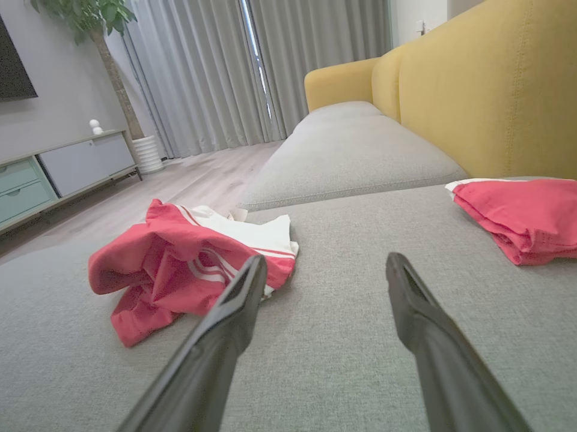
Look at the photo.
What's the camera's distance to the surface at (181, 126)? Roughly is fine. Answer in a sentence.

That's 13 ft.

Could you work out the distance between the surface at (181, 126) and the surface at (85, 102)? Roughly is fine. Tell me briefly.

Looks like 4 ft.

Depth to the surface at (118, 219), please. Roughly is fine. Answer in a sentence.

The camera is 7 ft from the surface at (118, 219).

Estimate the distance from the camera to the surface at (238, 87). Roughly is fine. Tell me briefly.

About 12 ft from the camera.

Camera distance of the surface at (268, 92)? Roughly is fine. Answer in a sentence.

It's about 12 ft away.

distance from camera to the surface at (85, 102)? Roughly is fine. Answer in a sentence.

It's 10 ft away.

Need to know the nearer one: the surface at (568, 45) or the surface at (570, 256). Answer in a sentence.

The surface at (570, 256) is the nearer one.

